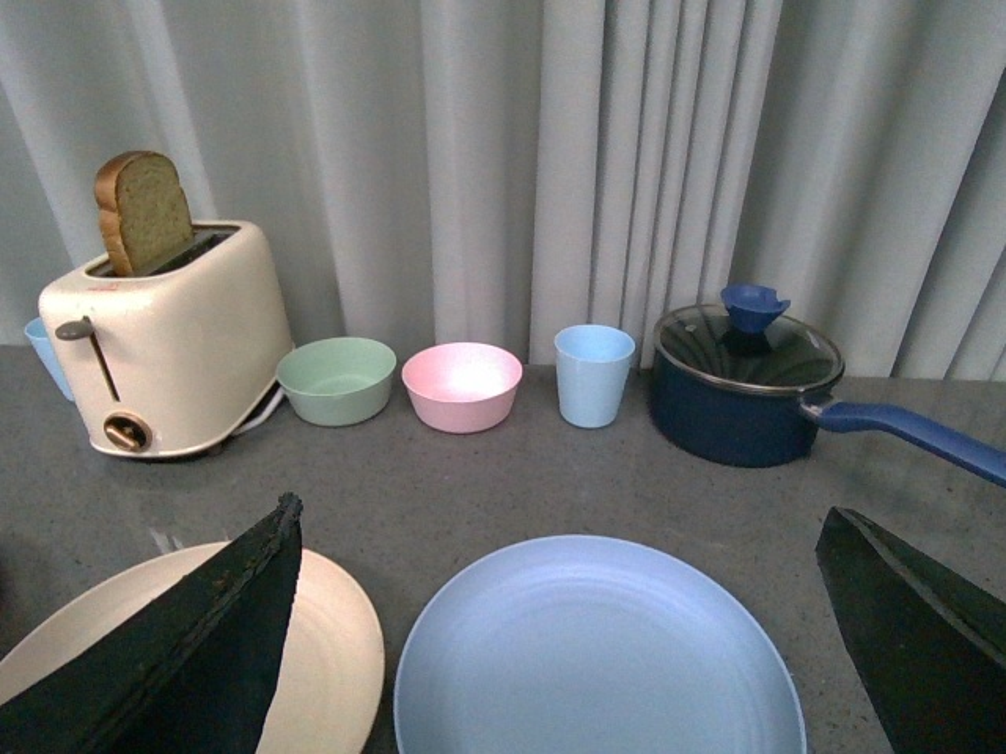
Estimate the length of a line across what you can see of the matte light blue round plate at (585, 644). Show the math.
True span ≈ 21.4 cm
Opposite edges: (406, 644), (772, 644)
Span in pixels = 772 - 406 = 366 px
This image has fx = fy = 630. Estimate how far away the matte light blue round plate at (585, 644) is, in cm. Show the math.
Distance from the camera = focal length · true span / span in pixels = 630 · 21.4 / 366 = 36.8 cm
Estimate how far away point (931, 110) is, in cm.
55.5
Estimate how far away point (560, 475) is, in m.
0.537
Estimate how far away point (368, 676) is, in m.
0.349
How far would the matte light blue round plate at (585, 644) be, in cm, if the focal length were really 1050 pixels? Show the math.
Distance from the camera = focal length · true span / span in pixels = 1050 · 21.4 / 366 = 61.4 cm
